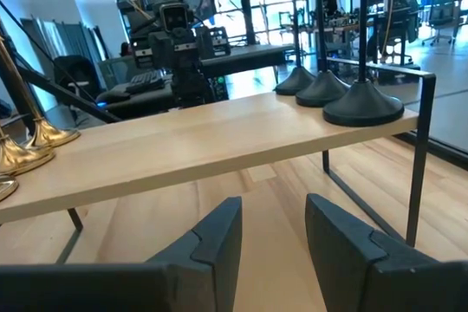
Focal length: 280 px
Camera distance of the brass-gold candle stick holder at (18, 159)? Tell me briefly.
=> Estimated at 25.5 cm.
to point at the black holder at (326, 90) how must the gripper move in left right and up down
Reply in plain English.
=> Needs 7.0 cm to the right and 1.7 cm up to point at the black holder at (326, 90).
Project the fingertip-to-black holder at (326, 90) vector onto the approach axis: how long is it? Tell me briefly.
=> About 21.0 cm, forward only.
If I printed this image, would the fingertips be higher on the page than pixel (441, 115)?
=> No.
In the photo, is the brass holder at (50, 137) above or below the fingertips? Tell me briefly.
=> The brass holder at (50, 137) appears above the fingertips in the photo.
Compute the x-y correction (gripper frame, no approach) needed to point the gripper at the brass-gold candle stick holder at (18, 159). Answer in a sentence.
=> Aligning the claw with the brass-gold candle stick holder at (18, 159) in the gripper frame takes 22.3 cm to the left and 3.6 cm down.
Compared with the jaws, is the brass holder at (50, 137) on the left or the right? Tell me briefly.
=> Hmm, left.
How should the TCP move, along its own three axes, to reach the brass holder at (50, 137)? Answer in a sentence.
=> The hand-frame displacement from the fingertips to the brass holder at (50, 137) is 23.8 cm to the left, 3.5 cm down and 20.9 cm forward.
